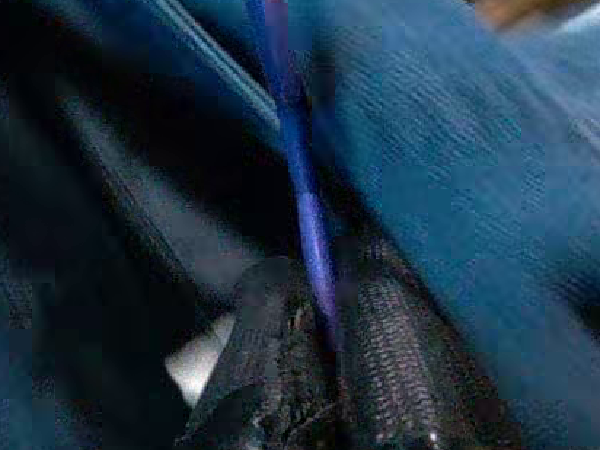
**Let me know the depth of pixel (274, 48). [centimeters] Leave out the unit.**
8.3

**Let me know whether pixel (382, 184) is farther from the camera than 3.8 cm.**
Yes.

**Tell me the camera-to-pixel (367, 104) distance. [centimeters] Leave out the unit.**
8.9

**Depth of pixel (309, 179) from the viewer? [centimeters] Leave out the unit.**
8.4

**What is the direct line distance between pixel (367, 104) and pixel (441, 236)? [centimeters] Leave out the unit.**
2.3

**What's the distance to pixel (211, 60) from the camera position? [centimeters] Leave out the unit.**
9.7

